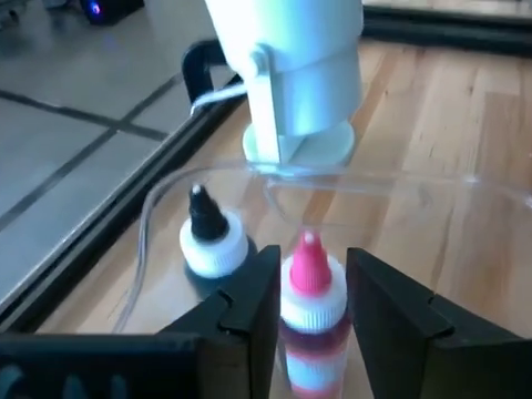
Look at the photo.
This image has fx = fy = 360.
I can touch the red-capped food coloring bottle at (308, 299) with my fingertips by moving 0 cm left, 1 cm down and 0 cm back.
